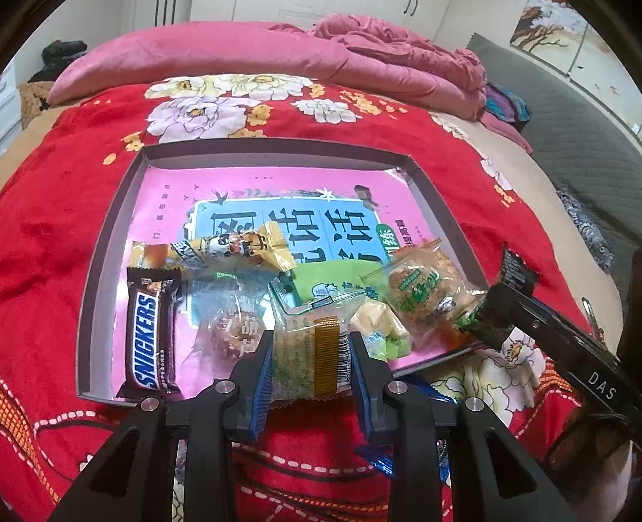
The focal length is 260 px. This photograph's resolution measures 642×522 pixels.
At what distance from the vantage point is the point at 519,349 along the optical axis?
18.3 centimetres

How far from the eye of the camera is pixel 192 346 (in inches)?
5.45

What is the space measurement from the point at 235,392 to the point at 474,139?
0.834 meters

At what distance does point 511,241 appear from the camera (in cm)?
28.1

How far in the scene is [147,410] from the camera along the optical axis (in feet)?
0.191

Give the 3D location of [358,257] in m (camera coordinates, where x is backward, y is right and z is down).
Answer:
(-0.209, 0.031, -0.003)

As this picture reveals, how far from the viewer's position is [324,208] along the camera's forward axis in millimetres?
232

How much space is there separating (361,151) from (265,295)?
20.5cm

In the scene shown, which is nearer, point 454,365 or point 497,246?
point 454,365

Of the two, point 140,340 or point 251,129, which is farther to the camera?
point 251,129

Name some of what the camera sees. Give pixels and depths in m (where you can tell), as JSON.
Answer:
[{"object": "tray", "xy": [112, 220], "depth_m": 0.147}, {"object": "clear-wrapped pastry", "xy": [309, 355]}]

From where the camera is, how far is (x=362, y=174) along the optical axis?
0.906 feet

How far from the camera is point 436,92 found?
61.0 cm

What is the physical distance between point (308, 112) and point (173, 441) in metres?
0.362

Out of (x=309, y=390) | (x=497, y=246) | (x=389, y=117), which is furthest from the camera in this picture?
(x=389, y=117)

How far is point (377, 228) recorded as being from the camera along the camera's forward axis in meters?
0.236

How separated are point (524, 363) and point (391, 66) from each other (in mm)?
714

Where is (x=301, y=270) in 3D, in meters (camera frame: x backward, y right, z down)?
(-0.175, -0.013, 0.006)
